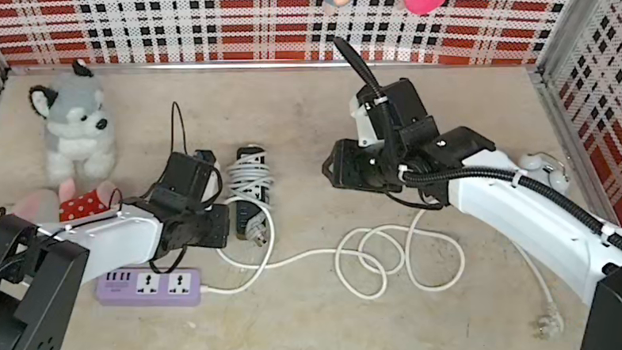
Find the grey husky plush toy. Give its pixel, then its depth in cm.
(79, 149), 99.7 cm
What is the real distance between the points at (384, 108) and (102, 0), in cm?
69.6
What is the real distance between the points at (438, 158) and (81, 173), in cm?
67.3
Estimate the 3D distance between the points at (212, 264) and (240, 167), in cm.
17.0
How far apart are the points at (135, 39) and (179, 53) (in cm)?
10.0
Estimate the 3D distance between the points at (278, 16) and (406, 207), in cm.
57.5
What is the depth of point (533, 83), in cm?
122.6
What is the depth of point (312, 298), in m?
0.917
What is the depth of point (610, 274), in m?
0.465
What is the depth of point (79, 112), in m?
0.921
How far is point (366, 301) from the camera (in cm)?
90.9
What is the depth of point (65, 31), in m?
1.214
